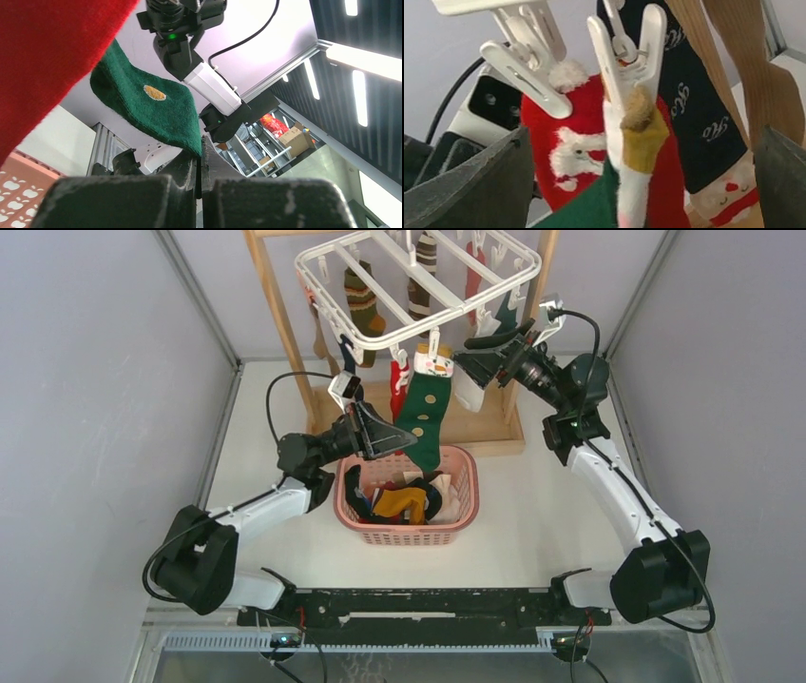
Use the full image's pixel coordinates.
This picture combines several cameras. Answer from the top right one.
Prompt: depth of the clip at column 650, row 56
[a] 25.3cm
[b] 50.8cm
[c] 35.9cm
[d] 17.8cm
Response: [d] 17.8cm

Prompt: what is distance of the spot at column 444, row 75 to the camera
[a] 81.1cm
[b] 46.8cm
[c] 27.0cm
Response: [a] 81.1cm

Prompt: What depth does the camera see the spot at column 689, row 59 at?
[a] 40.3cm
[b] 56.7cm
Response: [a] 40.3cm

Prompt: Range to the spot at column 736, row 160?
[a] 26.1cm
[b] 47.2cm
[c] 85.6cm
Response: [b] 47.2cm

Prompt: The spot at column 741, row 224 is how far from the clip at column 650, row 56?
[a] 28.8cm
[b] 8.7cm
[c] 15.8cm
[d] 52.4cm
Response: [d] 52.4cm

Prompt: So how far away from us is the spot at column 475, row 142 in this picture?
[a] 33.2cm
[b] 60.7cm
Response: [a] 33.2cm

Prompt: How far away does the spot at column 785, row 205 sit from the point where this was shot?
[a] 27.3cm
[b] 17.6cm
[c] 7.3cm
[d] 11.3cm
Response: [d] 11.3cm

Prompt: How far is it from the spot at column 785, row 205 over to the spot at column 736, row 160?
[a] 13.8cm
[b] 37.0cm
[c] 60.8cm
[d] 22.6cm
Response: [b] 37.0cm

